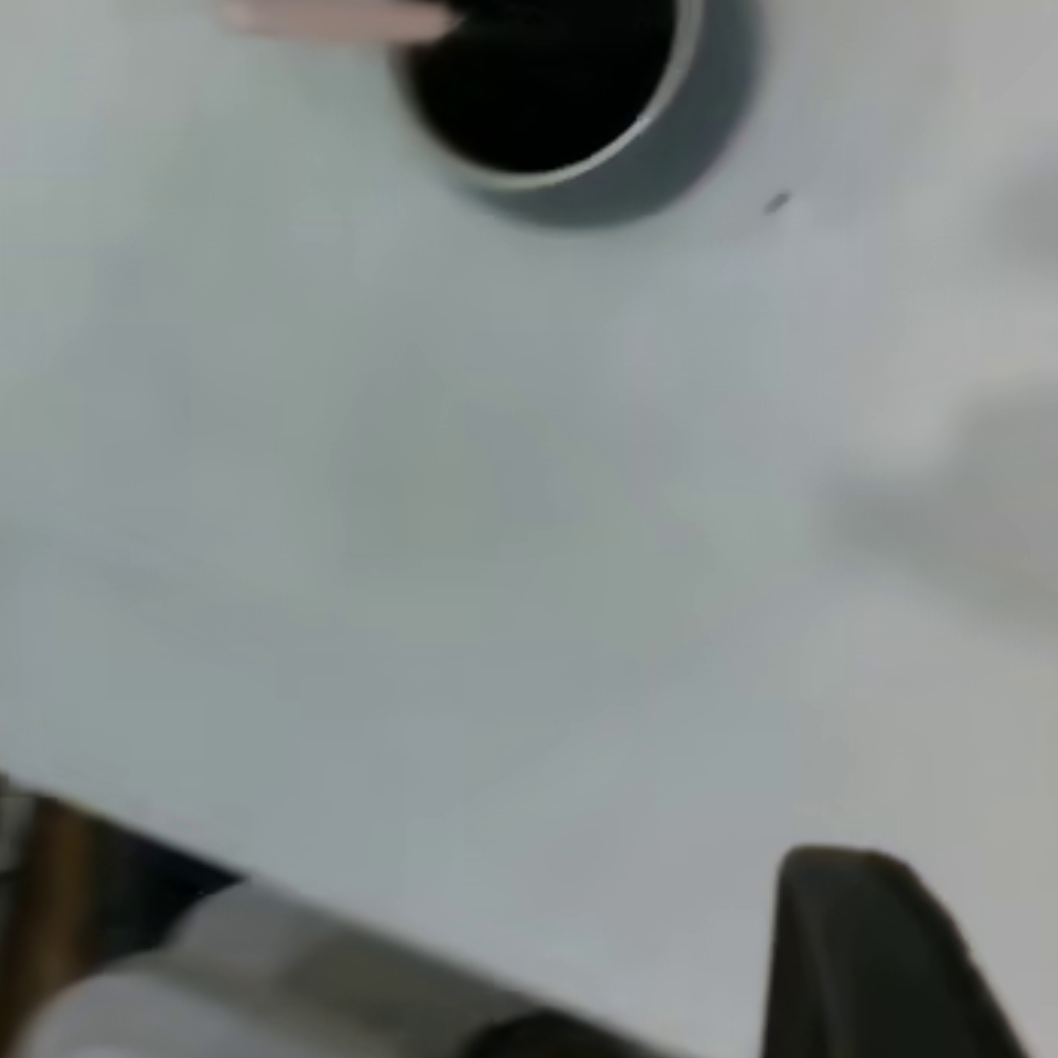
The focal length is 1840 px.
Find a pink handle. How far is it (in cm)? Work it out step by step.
Location: (250, 10)
Edge pixels: (219, 12), (455, 25)
Apparent span = sqrt((455 - 219)**2 + (25 - 12)**2) = 236 px
Physical span ~ 6.6 cm
Distance = focal length * physical span / apparent span = 1840 * 6.6 / 236 = 51.5 cm
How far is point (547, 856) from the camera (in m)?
0.561
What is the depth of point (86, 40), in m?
0.593
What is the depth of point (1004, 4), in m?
0.501
